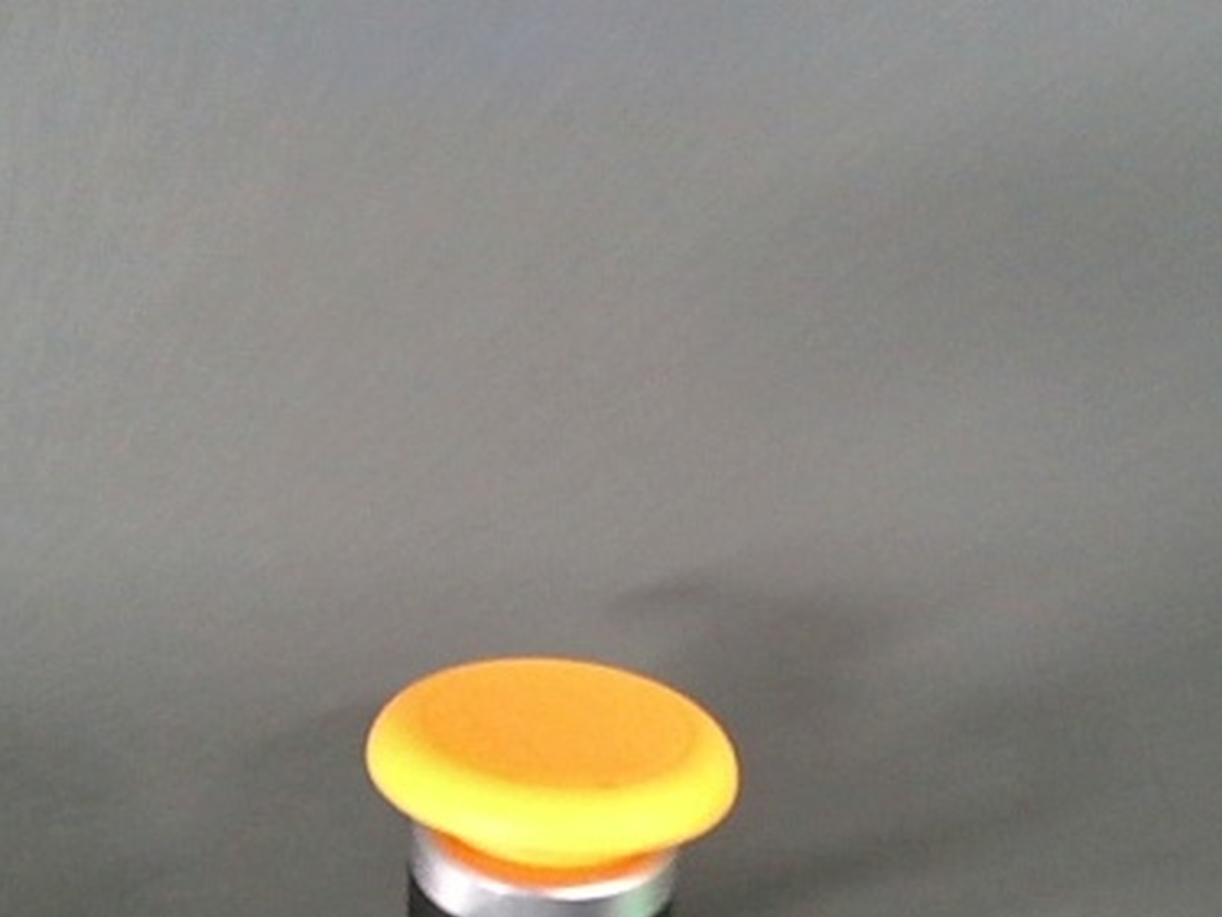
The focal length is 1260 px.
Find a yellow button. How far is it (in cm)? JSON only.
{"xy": [560, 765], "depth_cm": 12.5}
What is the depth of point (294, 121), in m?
0.169
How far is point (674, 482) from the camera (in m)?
0.184
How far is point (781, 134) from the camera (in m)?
0.170
